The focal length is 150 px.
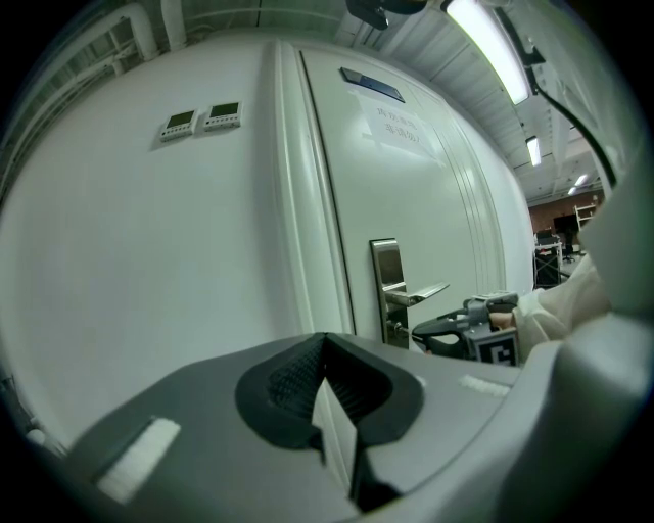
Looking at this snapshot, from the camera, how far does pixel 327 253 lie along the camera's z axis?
0.896ft

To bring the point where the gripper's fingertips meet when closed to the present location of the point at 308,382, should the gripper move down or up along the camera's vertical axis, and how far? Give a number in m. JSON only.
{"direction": "down", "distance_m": 0.023}

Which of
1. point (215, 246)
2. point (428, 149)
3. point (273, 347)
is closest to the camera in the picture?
point (273, 347)

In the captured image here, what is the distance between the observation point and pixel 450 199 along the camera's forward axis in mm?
423

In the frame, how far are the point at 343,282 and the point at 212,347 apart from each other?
0.263 metres

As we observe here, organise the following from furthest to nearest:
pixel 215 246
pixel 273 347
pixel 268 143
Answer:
pixel 268 143 → pixel 215 246 → pixel 273 347

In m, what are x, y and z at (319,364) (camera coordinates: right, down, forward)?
(-0.004, 0.071, 0.095)

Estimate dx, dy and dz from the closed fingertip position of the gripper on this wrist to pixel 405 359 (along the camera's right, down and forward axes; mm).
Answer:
(33, -3, -44)

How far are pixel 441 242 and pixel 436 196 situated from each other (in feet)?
0.482

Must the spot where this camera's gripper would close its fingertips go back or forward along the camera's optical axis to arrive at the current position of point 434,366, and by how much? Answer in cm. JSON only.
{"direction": "back", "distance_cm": 5.5}

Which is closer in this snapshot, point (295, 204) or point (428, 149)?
point (295, 204)

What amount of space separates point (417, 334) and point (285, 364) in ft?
0.909

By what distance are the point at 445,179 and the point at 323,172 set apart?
46.2 centimetres

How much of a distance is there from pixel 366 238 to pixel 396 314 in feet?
0.565

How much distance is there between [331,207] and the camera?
287 millimetres

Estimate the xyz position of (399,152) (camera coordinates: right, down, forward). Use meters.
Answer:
(0.208, -0.309, 0.359)

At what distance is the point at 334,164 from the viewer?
0.965 feet

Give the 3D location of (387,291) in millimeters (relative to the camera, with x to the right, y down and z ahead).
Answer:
(127, 61, 298)

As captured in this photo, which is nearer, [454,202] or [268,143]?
[268,143]

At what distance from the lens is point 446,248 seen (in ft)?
1.278

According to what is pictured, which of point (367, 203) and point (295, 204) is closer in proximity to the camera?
point (295, 204)

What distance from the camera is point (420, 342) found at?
244mm

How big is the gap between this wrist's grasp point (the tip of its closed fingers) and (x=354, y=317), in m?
0.191

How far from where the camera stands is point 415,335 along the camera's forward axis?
0.251 meters

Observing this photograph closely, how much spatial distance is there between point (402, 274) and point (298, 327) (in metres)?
0.236

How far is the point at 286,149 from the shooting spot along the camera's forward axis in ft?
0.806

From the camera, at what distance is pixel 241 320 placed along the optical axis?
22.8cm
